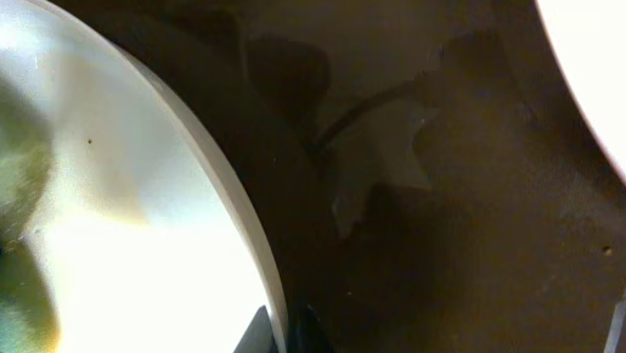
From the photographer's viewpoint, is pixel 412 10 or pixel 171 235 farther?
pixel 171 235

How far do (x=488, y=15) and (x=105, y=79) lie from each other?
95 mm

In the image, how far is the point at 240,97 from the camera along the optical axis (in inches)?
3.92

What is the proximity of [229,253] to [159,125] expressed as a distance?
39mm

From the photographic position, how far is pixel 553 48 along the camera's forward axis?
75 millimetres

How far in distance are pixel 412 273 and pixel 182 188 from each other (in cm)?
6.3

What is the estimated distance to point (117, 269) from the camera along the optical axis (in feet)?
0.40

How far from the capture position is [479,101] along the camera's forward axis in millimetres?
81

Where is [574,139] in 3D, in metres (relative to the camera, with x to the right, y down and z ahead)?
(0.048, -0.007, 0.077)

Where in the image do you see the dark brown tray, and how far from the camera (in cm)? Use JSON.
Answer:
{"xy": [471, 207], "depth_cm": 8.5}

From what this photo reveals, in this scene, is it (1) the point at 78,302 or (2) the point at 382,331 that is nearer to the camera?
(2) the point at 382,331

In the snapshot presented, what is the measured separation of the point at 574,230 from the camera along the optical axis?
0.08 meters

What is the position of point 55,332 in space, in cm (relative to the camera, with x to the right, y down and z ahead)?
(-9.4, 5.7, 13.5)

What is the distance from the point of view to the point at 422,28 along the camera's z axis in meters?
0.08

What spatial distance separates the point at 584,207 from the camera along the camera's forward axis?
0.255ft

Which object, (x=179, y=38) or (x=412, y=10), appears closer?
(x=412, y=10)

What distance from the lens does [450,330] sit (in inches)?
3.58

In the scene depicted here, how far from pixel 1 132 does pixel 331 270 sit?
11.3cm
